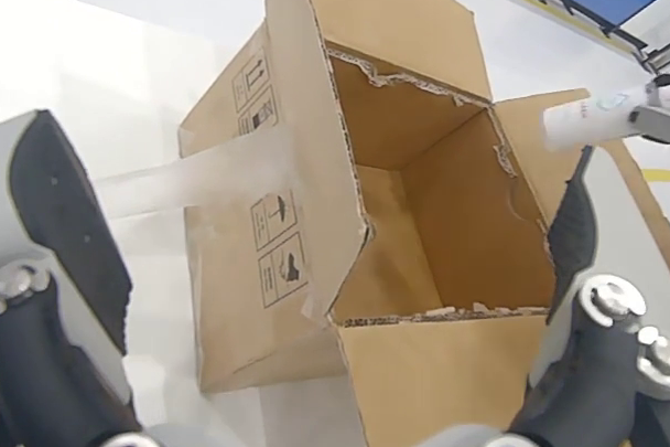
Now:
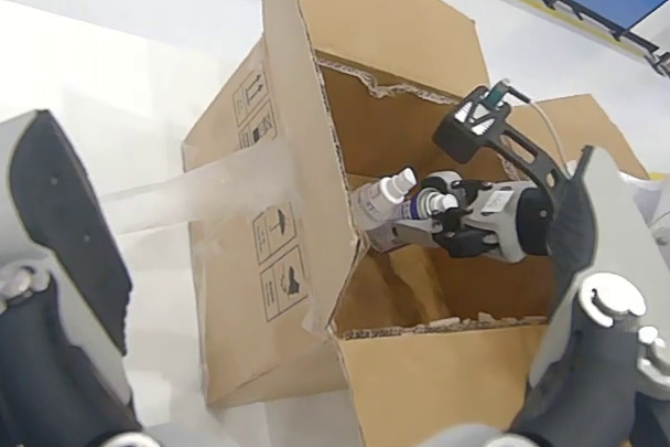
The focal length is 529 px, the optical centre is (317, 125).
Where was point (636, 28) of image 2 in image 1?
[626, 25]
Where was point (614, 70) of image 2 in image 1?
[603, 65]
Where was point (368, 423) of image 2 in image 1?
[367, 410]
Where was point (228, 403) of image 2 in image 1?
[223, 387]
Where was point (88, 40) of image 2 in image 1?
[84, 20]
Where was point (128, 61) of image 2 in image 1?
[124, 43]
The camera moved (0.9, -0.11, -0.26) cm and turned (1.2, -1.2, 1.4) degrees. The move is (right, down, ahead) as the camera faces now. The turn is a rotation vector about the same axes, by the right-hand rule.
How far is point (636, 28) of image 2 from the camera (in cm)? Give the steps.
In image 1: (626, 25)
Lens distortion: small
Corrected for the turn = (626, 25) rotated by (-1.2, 1.2, -1.4) degrees = (637, 28)
Disparity in x = 637 − 636 = 1 px, too small to triangulate
Depth ≈ 428.3 cm
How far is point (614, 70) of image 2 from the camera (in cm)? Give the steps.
In image 1: (603, 65)
Lens distortion: small
Corrected for the turn = (603, 65) rotated by (-1.2, 1.2, -1.4) degrees = (615, 68)
Disparity in y = 68 − 70 = -2 px, too small to triangulate
Depth ≈ 386.5 cm
